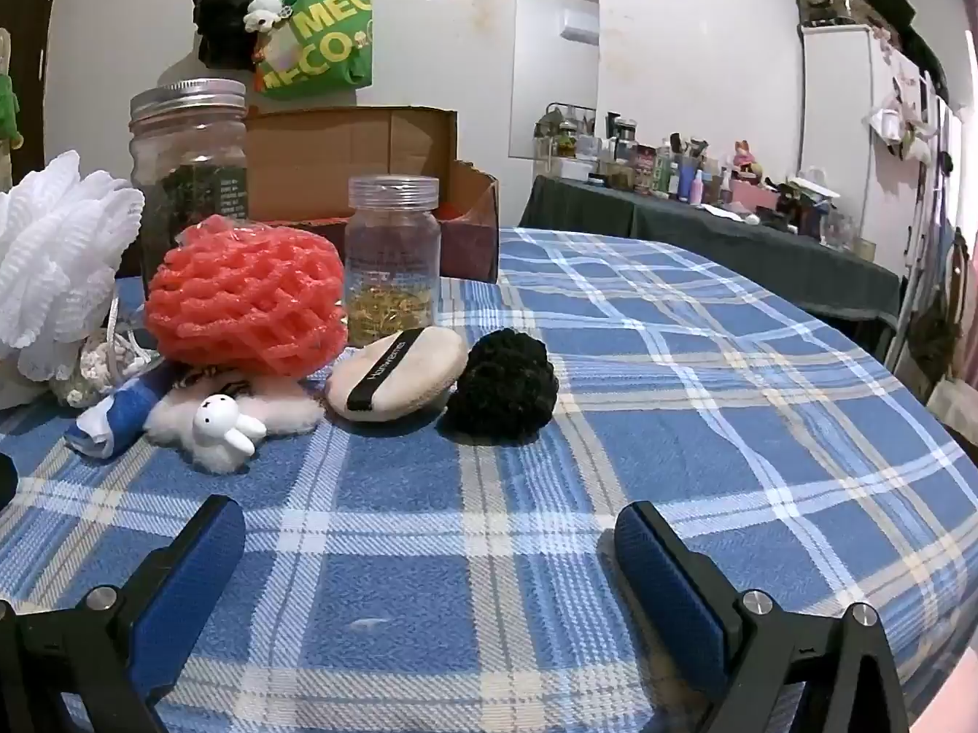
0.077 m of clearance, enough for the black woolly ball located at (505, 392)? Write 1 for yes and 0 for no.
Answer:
1
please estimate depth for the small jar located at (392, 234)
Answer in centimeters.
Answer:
The small jar located at (392, 234) lies at roughly 18.2 cm from the camera.
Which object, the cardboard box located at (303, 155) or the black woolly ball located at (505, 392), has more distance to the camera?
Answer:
Between the black woolly ball located at (505, 392) and the cardboard box located at (303, 155), the one that lies farther from the camera is the cardboard box.
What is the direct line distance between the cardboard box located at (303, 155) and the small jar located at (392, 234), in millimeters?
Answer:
Straight-line distance, the cardboard box located at (303, 155) to the small jar located at (392, 234): 384 mm.
